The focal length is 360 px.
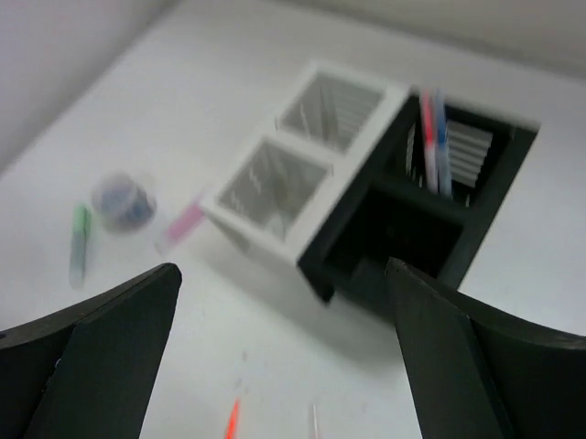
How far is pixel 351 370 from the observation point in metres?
0.35

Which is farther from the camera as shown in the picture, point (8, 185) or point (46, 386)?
point (8, 185)

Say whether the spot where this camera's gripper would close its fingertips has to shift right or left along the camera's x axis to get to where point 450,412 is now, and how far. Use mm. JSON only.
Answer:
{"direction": "right", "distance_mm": 44}

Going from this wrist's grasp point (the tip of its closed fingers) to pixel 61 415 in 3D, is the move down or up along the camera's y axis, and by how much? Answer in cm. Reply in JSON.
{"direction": "down", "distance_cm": 2.2}

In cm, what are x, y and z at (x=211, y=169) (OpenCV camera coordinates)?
(-11.5, -7.2, 49.7)

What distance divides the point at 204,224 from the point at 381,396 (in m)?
0.28

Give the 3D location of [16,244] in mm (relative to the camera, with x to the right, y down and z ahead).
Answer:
(-403, 33, 517)

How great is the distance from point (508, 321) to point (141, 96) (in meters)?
0.64

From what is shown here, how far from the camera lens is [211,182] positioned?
488mm

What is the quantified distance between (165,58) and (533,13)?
0.55 meters

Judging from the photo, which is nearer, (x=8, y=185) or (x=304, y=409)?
(x=304, y=409)

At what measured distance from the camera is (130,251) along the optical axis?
467 millimetres

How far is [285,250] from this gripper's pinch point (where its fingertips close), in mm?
129

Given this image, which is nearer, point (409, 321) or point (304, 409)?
point (409, 321)

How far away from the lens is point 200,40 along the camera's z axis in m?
0.63

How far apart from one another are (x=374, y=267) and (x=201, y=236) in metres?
0.21

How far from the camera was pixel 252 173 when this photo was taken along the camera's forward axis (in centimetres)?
33.9

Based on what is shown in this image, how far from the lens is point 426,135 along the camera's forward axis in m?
0.31

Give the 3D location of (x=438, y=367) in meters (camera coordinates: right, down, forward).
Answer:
(0.039, 0.039, 0.097)

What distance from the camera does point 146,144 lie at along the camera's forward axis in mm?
546

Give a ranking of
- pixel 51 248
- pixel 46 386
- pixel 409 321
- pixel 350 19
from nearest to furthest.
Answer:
pixel 46 386, pixel 409 321, pixel 51 248, pixel 350 19

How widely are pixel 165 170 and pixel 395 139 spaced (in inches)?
13.52

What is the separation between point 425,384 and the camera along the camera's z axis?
0.11 m

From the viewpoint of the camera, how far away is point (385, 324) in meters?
0.36

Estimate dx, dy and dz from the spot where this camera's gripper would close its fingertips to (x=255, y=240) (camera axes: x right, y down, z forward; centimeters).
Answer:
(-2.6, -0.5, 13.8)

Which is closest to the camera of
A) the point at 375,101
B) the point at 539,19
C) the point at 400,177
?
the point at 400,177

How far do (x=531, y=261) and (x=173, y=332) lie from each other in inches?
15.19
